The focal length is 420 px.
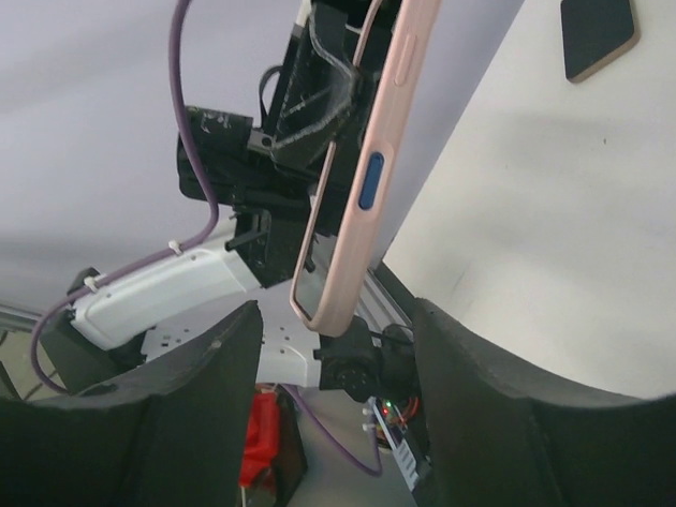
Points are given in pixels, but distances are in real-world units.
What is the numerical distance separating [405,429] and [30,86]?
69.4cm

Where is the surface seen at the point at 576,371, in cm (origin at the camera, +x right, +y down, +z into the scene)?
(20.9, 10.4, 36.1)

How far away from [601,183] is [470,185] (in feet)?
0.665

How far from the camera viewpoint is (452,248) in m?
0.582

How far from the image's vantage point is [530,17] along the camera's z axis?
61.1cm

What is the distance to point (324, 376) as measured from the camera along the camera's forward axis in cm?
47.0

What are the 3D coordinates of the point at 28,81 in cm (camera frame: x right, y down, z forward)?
(-43.2, -23.9, 58.6)

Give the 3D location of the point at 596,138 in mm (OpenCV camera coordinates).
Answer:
(269, -120, 432)

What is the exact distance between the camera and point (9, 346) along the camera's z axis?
0.687 meters

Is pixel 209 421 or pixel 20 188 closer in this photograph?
pixel 209 421

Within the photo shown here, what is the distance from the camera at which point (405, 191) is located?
31.25 inches

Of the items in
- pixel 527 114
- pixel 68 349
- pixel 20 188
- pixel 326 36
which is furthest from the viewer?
pixel 20 188

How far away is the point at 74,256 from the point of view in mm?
691

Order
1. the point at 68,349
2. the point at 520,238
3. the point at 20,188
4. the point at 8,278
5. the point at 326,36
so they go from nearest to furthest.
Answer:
1. the point at 326,36
2. the point at 68,349
3. the point at 520,238
4. the point at 20,188
5. the point at 8,278

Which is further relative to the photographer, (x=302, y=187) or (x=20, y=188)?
(x=20, y=188)

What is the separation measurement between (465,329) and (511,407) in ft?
0.165

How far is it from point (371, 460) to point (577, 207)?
41.3 cm

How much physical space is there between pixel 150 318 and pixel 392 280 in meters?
0.406

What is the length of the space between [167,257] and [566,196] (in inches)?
15.99

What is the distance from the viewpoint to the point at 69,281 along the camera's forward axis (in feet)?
2.312

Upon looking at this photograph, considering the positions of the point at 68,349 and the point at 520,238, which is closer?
the point at 68,349

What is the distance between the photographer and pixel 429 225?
25.70 inches

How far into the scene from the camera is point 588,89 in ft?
1.524
